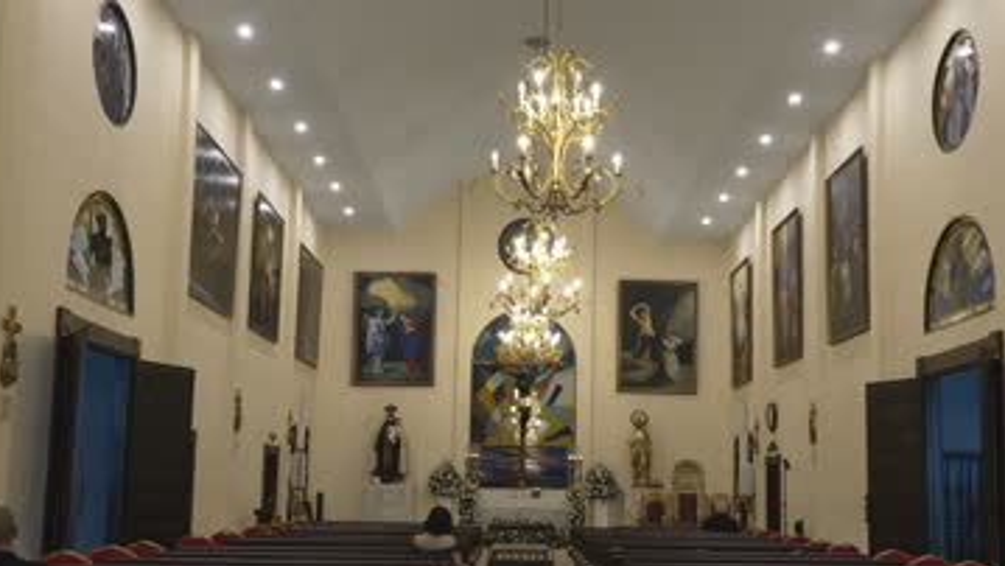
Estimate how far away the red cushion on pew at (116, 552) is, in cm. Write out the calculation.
Endpoints: (88, 557), (138, 553)
Real size ≈ 36.1 cm
Size in pixels = sqrt((138 - 88)^2 + (557 - 553)^2) = 50 px
Focal length ≈ 1120 px
Depth = focal length * real size / size in pixels = 1120 * 36.1 / 50 = 808.6 cm
